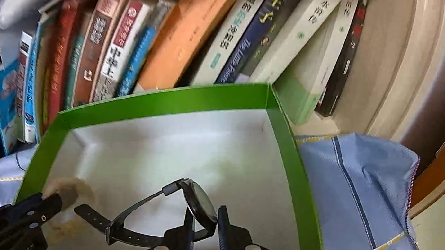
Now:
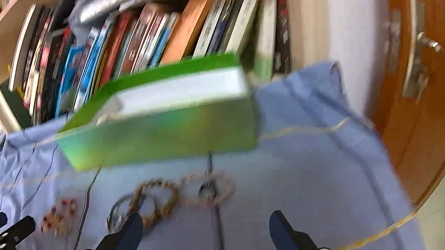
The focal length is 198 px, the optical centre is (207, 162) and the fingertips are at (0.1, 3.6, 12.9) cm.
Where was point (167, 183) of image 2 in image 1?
out of view
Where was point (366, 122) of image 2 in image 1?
[418, 245]
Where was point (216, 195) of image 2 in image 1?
out of view
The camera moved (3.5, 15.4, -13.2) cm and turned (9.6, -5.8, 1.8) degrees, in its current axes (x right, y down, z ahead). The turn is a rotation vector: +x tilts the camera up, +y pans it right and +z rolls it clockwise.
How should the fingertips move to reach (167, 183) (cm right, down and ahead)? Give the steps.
Same point in image 1: out of view, so can't triangulate
Depth ≈ 21.4 cm
Right of the camera = (x - centre x) × depth / focal length = (167 - 207) × 21.4 / 198 = -4.3 cm
Down from the camera = (y - centre y) × depth / focal length = (183 - 162) × 21.4 / 198 = 2.3 cm
From the fingertips = (right, down, depth) - fingertips = (-4.3, 2.3, 21.4) - (0.1, 3.6, 12.9) = (-4.4, -1.3, 8.5) cm
Between the fingers? no
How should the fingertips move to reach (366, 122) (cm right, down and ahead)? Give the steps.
Same point in image 1: (418, 245)
Lens distortion: too large to triangulate
Depth ≈ 20.8 cm
Right of the camera ≈ 22.4 cm
Down from the camera ≈ -5.7 cm
From the fingertips = (right, down, depth) - fingertips = (22.4, -5.7, 20.8) - (0.1, 3.6, 12.9) = (22.3, -9.3, 7.9) cm
Between the fingers? no
